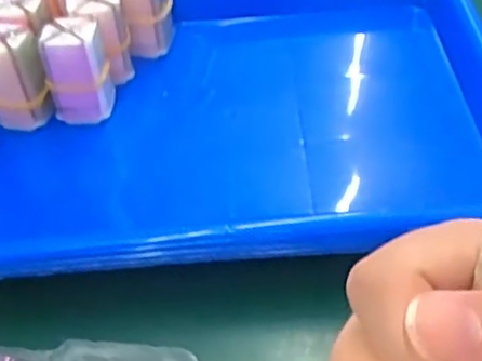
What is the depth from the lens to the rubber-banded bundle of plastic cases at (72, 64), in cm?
43.5
